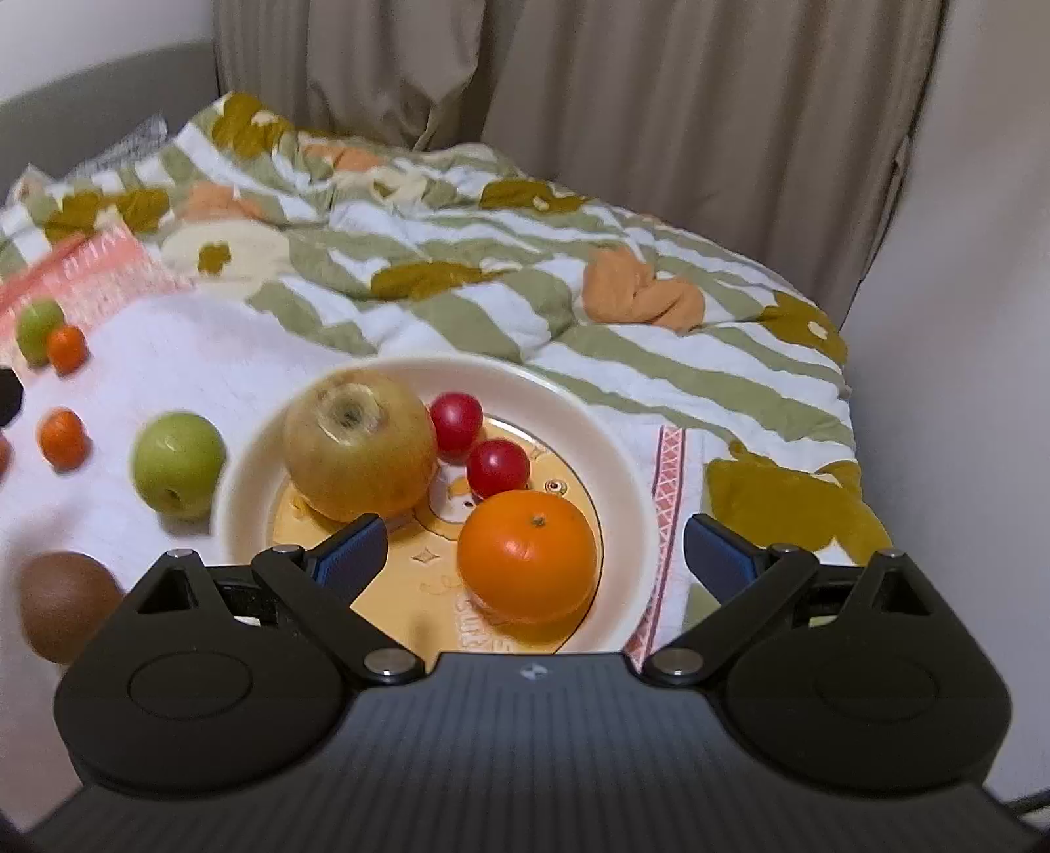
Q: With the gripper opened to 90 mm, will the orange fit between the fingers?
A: yep
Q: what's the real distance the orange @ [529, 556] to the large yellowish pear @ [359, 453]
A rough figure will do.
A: about 79 mm
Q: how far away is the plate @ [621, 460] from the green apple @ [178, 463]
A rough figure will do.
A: about 215 mm
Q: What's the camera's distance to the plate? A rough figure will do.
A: about 243 mm
